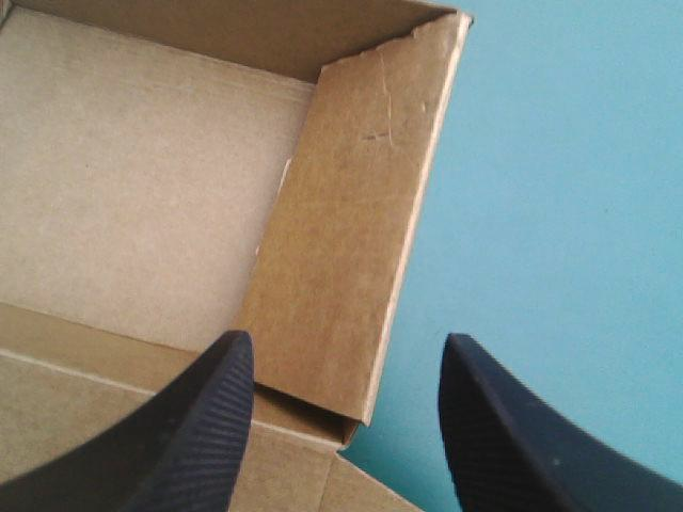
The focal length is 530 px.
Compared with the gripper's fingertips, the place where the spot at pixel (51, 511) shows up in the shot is lower.
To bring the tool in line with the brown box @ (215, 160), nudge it left.
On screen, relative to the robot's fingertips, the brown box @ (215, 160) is higher.
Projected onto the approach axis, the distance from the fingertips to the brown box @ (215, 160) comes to 21.2 cm.
